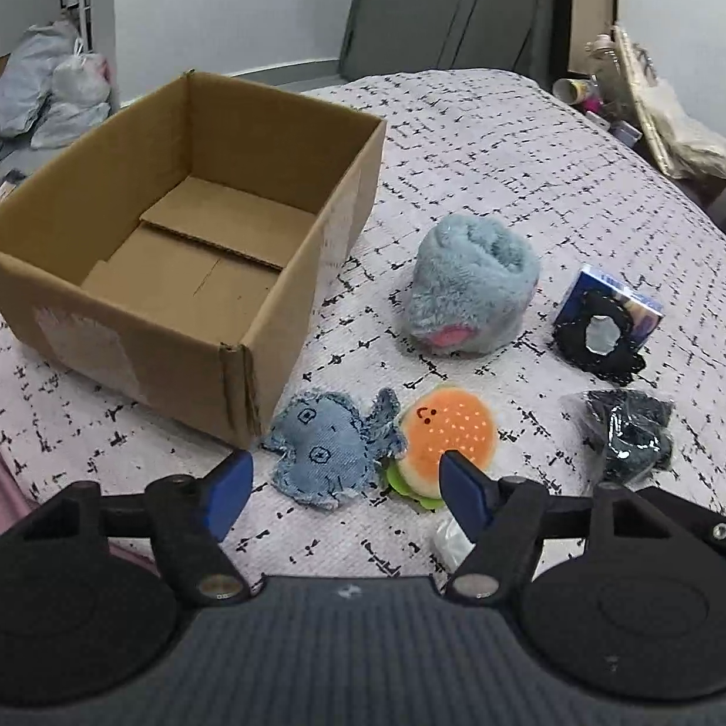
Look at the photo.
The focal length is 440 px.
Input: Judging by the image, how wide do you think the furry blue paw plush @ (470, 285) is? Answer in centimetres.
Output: 7.0 centimetres
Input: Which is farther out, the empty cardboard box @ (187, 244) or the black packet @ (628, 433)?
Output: The empty cardboard box
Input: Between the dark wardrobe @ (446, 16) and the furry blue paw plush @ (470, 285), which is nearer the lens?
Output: The furry blue paw plush
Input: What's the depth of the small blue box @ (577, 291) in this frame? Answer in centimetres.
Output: 27.1 centimetres
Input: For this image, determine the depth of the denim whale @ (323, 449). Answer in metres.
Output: 0.201 metres
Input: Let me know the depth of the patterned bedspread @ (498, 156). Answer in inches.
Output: 16.6 inches
